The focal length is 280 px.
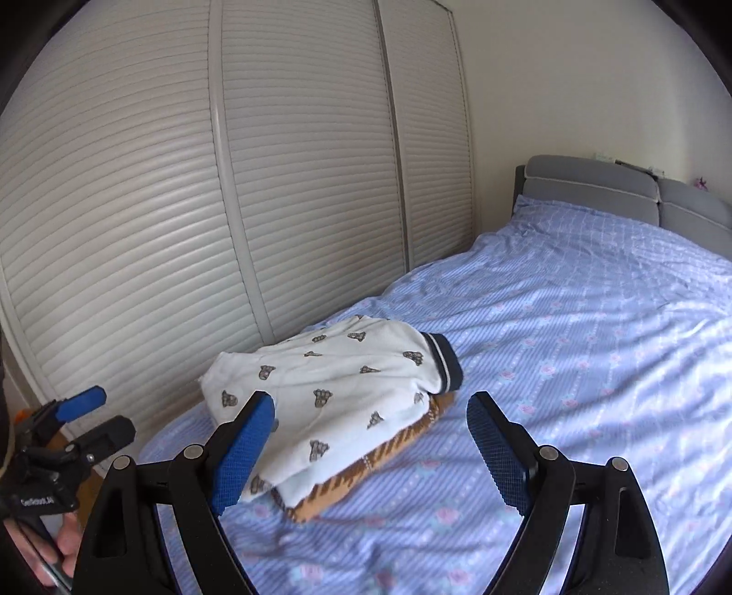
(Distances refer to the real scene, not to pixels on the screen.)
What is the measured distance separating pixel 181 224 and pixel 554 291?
3.367 ft

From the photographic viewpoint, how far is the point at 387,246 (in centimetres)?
143.7

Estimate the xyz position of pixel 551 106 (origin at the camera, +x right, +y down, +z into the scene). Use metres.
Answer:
(1.232, -1.416, 1.212)

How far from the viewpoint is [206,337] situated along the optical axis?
850mm

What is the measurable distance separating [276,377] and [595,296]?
0.650 meters

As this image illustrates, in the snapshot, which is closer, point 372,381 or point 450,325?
point 372,381

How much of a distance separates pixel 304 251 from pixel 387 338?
2.872 ft

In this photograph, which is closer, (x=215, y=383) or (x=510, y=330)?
(x=215, y=383)

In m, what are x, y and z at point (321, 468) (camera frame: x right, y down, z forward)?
(-0.040, 0.128, 0.207)

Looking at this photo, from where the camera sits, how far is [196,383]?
33.49 inches

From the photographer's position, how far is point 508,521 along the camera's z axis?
0.187m

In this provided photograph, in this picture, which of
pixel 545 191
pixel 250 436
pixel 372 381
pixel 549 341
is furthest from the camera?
pixel 545 191

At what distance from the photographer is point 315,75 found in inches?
32.70

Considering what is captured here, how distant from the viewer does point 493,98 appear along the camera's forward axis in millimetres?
1460

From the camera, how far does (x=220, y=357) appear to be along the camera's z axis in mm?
292

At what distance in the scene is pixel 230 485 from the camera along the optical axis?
70mm

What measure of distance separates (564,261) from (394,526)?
2.823 ft
